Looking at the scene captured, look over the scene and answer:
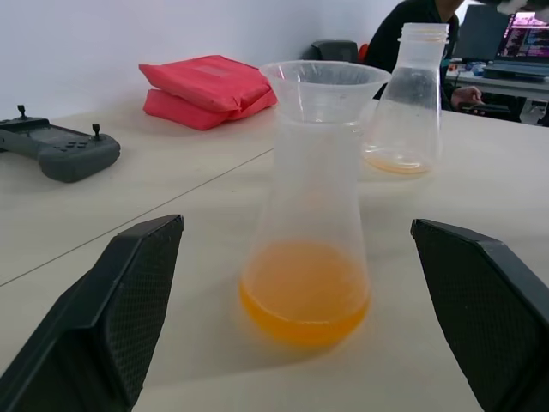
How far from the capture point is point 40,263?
0.855 feet

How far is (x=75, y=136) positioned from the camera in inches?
17.46

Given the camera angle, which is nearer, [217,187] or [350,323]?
[350,323]

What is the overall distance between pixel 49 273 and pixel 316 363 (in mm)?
205

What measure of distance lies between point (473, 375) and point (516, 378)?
1.2 centimetres

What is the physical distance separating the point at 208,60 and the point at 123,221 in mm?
482

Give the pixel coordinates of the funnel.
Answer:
(323, 81)

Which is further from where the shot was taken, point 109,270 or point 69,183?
point 69,183

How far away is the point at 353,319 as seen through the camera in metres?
0.21

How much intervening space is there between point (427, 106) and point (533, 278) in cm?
36.7

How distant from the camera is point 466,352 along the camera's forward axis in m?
0.07

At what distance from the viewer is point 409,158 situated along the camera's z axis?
417 millimetres

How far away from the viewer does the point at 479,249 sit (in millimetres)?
72

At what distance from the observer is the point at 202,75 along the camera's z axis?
615mm

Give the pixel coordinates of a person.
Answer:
(390, 41)

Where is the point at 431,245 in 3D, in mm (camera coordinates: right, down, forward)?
(43, 11, 93)

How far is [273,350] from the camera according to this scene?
0.633 feet

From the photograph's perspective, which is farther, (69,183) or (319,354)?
(69,183)

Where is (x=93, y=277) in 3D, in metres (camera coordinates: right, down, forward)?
(-0.034, 0.013, 0.063)
